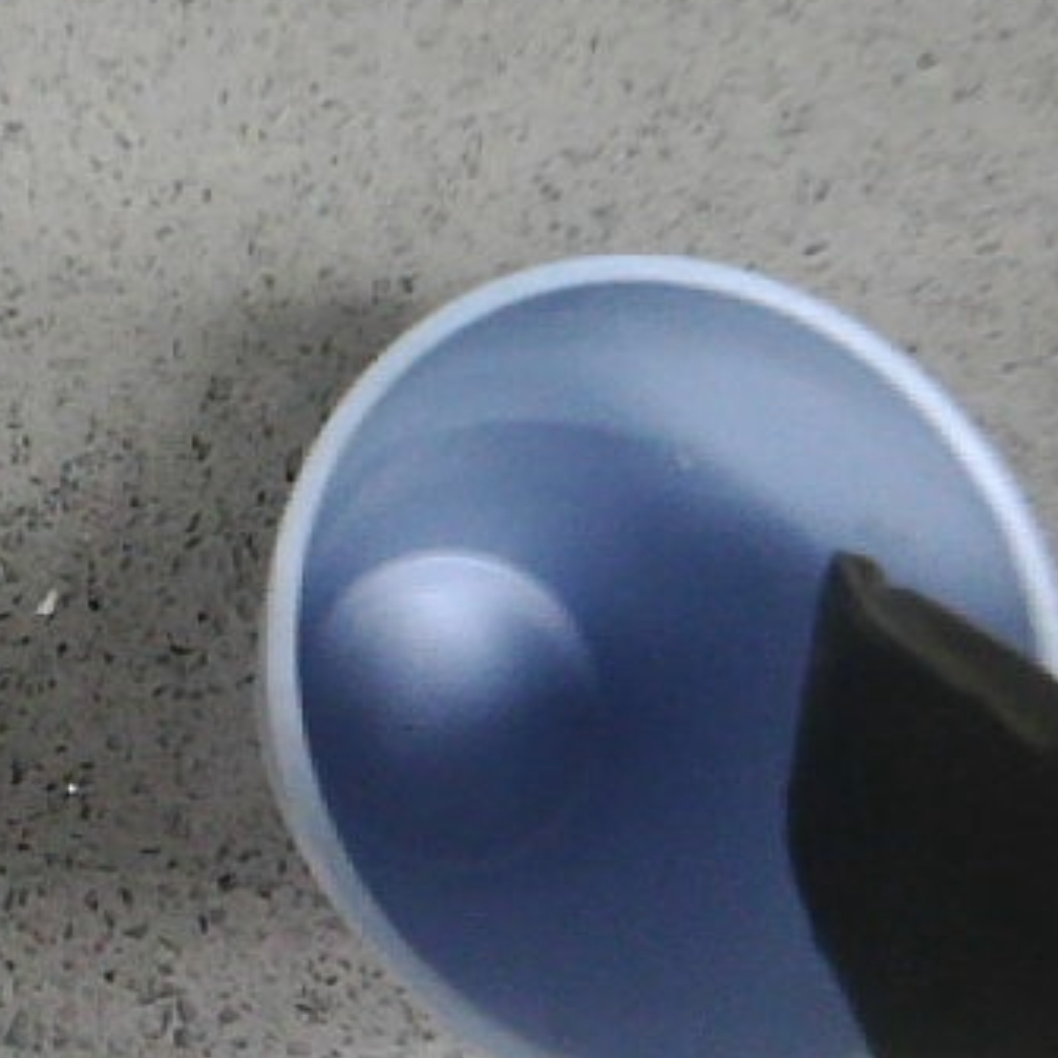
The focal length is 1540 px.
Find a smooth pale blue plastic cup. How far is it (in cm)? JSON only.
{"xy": [568, 517], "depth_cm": 23.0}
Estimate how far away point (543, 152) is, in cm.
27.5
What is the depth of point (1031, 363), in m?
0.275
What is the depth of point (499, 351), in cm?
17.2
